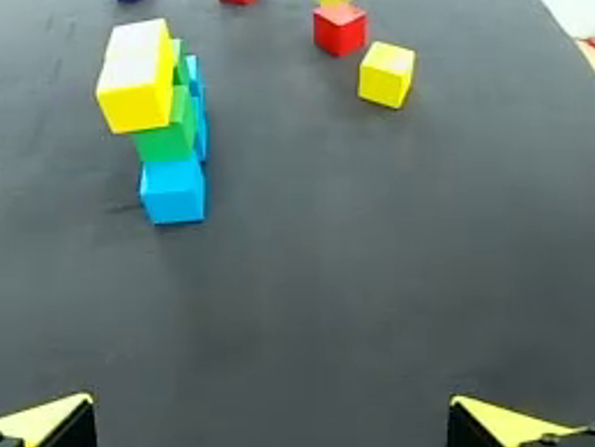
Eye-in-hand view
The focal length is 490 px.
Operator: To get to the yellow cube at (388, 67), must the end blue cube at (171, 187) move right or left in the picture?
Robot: right
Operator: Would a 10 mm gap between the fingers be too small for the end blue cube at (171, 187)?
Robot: yep
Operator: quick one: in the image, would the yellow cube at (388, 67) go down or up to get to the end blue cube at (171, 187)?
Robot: down
